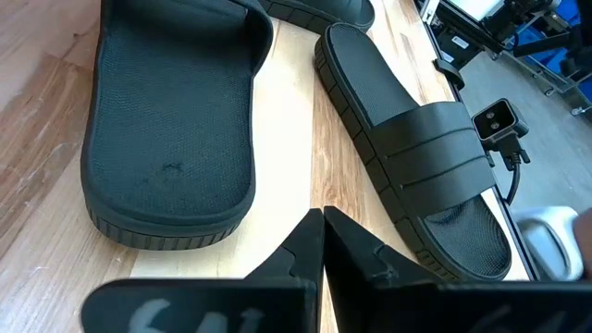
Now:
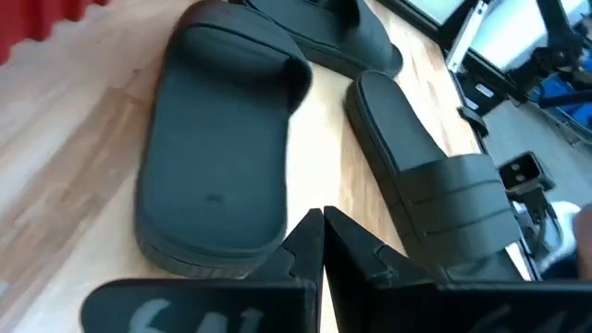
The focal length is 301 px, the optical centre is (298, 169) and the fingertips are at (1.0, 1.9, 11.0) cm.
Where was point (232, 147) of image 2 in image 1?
[190, 111]
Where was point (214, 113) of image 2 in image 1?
[166, 76]
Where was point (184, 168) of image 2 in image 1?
[136, 137]
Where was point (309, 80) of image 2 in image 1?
[271, 35]
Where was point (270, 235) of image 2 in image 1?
[237, 198]
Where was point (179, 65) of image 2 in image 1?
[123, 25]
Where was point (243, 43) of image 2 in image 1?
out of view
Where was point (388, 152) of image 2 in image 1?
[361, 106]
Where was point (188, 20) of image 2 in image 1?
out of view
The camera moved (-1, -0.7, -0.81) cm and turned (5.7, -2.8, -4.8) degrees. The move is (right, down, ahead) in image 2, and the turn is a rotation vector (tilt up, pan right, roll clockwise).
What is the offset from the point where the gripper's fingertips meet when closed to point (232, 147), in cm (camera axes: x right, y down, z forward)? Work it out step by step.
Match in image 1: (190, 111)
Lens distortion: small
Without the rotation = (190, 111) rotated by (-5.7, 2.8, 4.8) degrees = (212, 134)
Disparity in x = 212 - 232 = -20 px
Pixels from centre = 212 - 298 = -86 px
Depth = (focal length × move right - pixels from centre × move ahead) / disparity = (301 × (-1) - (-86) × (-0.81)) / (-20) = (-301 - 69.66) / (-20) = -370.66 / (-20) = 18.5 cm
Right of the camera = (x - centre x) × depth / focal length = (232 - 298) × 18.5 / 301 = -4.1 cm
Down from the camera = (y - centre y) × depth / focal length = (147 - 169) × 18.5 / 301 = -1.4 cm
Offset = (right, down, depth) - fingertips = (-4.1, -1.4, 18.5) - (1.0, 1.9, 11.0) = (-5.1, -3.3, 7.5) cm
Would closing now pinch that exact spot? no
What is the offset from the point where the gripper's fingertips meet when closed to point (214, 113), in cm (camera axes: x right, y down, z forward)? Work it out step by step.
Match in image 1: (166, 76)
Lens distortion: small
Without the rotation = (166, 76) rotated by (-5.7, 2.8, 4.8) degrees = (193, 100)
Disparity in x = 193 - 214 = -21 px
Pixels from centre = 193 - 298 = -105 px
Depth = (focal length × move right - pixels from centre × move ahead) / disparity = (301 × (-1) - (-105) × (-0.81)) / (-21) = (-301 - 85.05) / (-21) = -386.05 / (-21) = 18.4 cm
Right of the camera = (x - centre x) × depth / focal length = (214 - 298) × 18.4 / 301 = -5.1 cm
Down from the camera = (y - centre y) × depth / focal length = (113 - 169) × 18.4 / 301 = -3.4 cm
Offset = (right, down, depth) - fingertips = (-5.1, -3.4, 18.4) - (1.0, 1.9, 11.0) = (-6.1, -5.3, 7.4) cm
Would closing now pinch that exact spot? no
